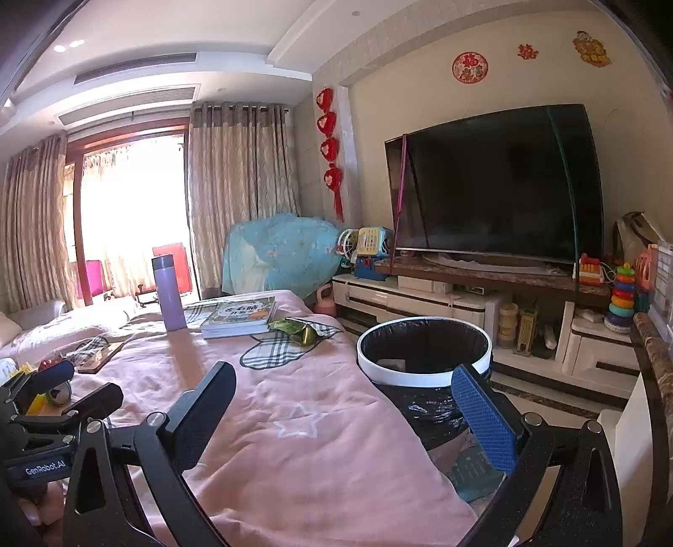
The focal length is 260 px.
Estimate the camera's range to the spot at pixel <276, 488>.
Approximately 0.167 m.

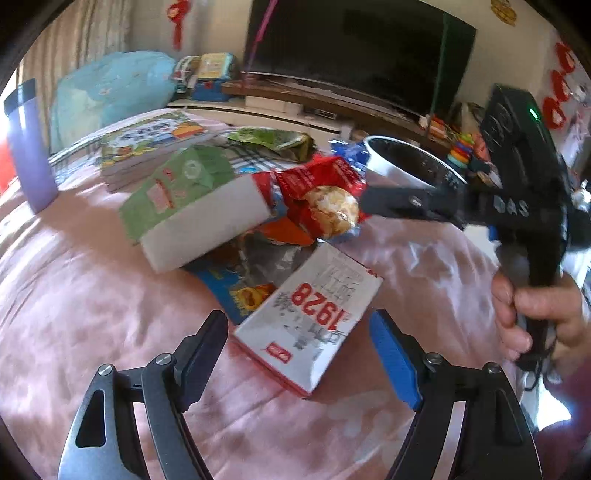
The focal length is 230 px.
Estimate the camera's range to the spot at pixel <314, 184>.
Approximately 0.178 m.

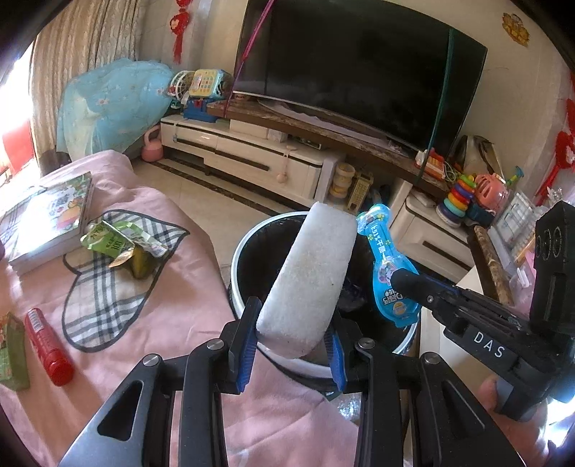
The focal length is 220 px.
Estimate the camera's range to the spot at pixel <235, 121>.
Approximately 0.993 m.

